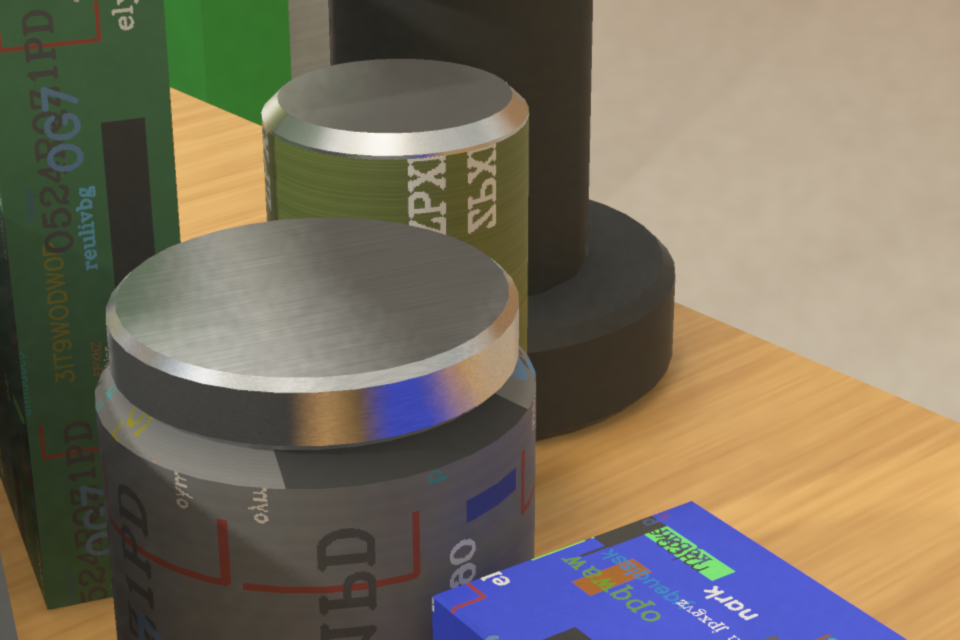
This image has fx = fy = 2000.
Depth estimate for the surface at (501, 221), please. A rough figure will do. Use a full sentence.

Looking through the camera, the surface at (501, 221) is about 19 inches away.

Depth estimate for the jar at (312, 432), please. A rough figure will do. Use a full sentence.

Looking through the camera, the jar at (312, 432) is about 14 inches away.

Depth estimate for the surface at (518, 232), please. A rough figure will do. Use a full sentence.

Looking through the camera, the surface at (518, 232) is about 19 inches away.

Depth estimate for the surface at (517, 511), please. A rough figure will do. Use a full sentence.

Looking through the camera, the surface at (517, 511) is about 16 inches away.

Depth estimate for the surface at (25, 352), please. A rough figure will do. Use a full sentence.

Looking through the camera, the surface at (25, 352) is about 19 inches away.

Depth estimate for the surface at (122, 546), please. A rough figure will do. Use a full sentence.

Looking through the camera, the surface at (122, 546) is about 16 inches away.

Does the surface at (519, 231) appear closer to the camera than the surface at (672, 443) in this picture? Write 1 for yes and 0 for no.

1

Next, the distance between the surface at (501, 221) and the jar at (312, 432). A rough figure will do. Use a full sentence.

The vector from the surface at (501, 221) to the jar at (312, 432) has a length of 5 inches.

